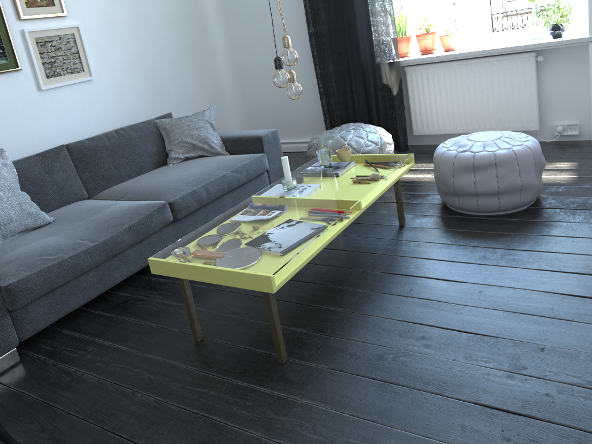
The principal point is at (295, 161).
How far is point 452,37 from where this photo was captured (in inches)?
163

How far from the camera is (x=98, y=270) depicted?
2499 mm

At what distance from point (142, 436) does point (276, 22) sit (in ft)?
12.5

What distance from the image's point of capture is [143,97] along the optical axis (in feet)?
13.7

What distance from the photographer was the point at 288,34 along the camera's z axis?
15.5 feet

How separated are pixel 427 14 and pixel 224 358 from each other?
11.7 feet

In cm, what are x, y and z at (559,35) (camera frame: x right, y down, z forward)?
(191, -91, 370)

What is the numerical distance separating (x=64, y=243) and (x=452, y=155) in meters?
2.07

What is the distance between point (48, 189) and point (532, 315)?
8.69ft

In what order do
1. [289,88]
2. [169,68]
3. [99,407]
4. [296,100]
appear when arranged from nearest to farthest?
[99,407] < [289,88] < [169,68] < [296,100]

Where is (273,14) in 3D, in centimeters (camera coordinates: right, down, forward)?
(-21, -137, 475)

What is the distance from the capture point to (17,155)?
10.9 ft

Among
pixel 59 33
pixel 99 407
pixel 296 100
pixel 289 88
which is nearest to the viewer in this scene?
pixel 99 407

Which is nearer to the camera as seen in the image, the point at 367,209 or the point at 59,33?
the point at 367,209

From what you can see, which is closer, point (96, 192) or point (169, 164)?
point (96, 192)

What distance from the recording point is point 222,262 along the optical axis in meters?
11.0

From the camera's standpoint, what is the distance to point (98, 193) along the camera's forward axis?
332cm

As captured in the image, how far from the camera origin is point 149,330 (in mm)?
2252

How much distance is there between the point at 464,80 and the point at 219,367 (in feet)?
9.94

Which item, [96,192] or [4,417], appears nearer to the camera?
[4,417]

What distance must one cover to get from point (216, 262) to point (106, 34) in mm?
7772

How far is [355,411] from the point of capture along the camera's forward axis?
157cm

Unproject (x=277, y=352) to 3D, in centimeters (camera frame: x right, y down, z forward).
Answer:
(-7, 70, 186)
